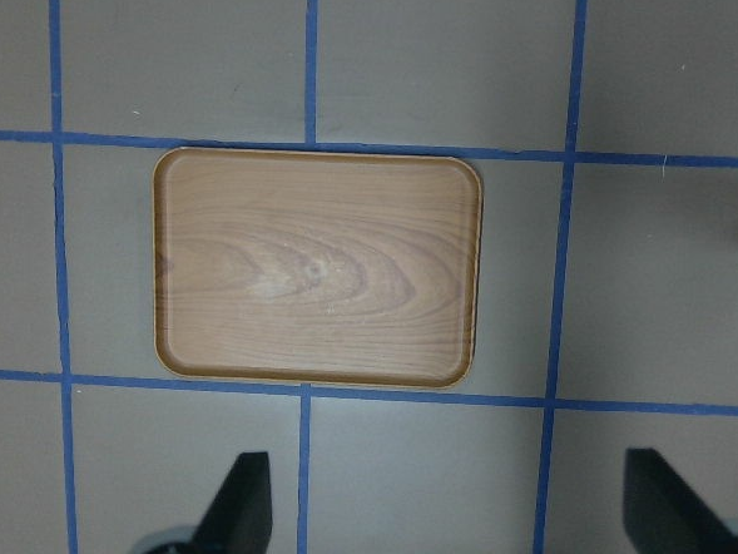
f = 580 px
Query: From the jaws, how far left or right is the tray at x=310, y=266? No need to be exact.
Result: Left 4 inches.
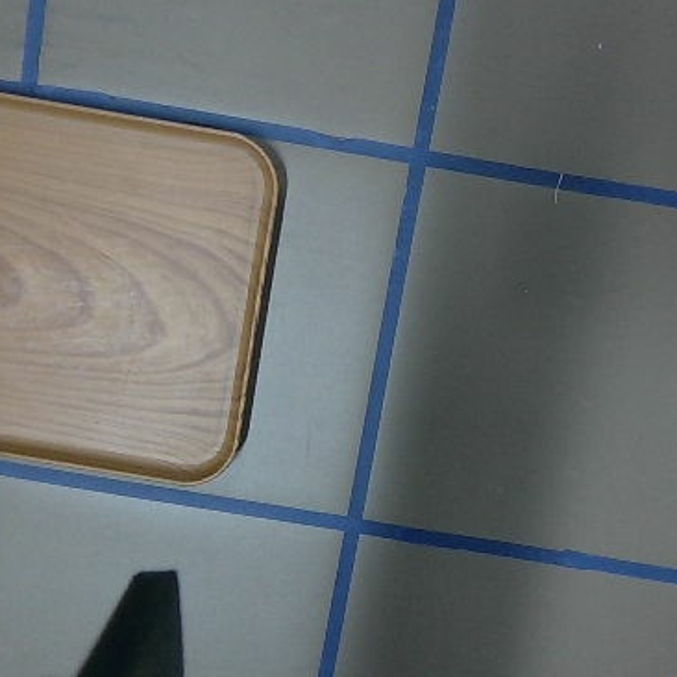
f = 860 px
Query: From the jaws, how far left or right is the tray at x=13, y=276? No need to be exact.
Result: Left 9 inches.
